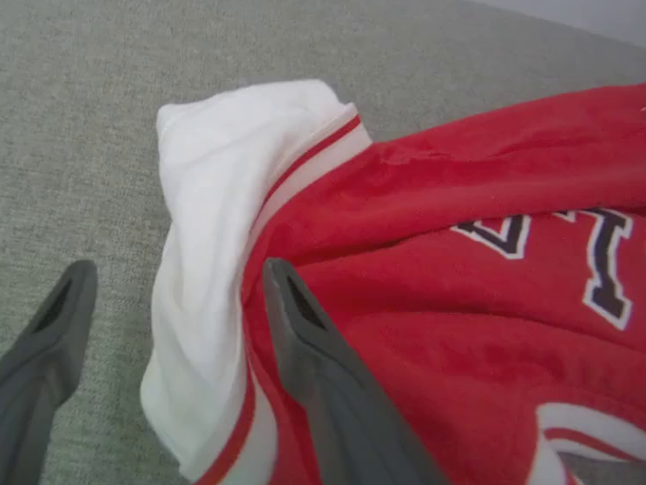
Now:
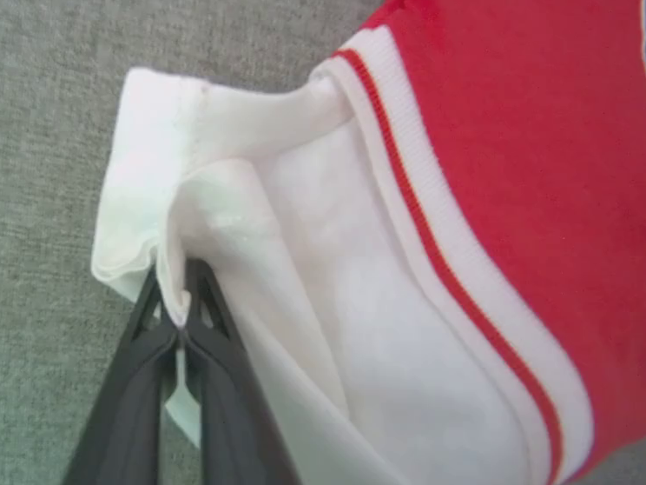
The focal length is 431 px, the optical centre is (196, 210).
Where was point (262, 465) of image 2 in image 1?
on the gripper
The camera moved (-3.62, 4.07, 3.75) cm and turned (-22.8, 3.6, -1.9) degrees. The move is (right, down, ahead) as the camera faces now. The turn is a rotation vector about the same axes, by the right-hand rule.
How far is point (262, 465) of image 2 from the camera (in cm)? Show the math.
Same point in image 1: it moves with the camera, so can't triangulate
Estimated depth ≈ 5.5 cm
